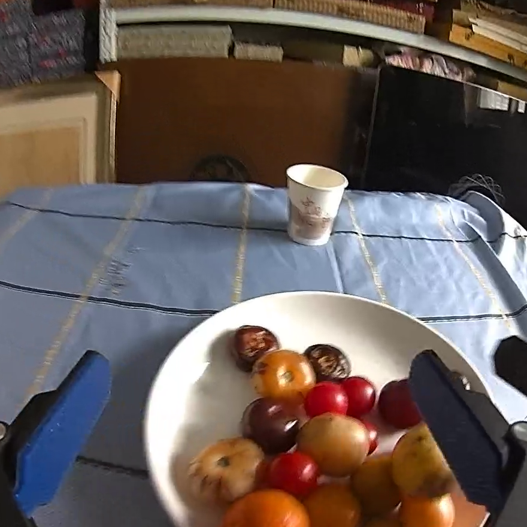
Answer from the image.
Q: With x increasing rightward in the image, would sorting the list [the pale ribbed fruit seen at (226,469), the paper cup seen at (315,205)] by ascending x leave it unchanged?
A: yes
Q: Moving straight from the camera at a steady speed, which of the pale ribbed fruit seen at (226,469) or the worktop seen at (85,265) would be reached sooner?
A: the pale ribbed fruit
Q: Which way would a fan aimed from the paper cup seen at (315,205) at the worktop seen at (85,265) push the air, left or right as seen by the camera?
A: left
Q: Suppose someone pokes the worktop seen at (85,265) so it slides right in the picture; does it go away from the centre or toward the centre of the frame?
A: toward the centre
